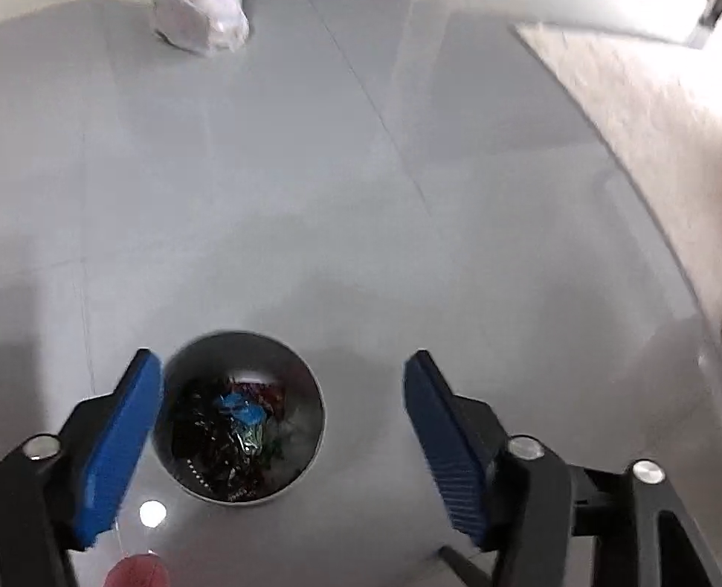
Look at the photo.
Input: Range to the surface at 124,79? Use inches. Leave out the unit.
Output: 41.7
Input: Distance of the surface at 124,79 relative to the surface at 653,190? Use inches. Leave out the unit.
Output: 66.3
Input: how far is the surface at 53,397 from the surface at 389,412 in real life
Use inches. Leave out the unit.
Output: 24.4
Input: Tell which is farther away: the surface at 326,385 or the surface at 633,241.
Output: surface at 633,241
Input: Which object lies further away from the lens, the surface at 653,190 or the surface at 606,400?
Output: surface at 653,190
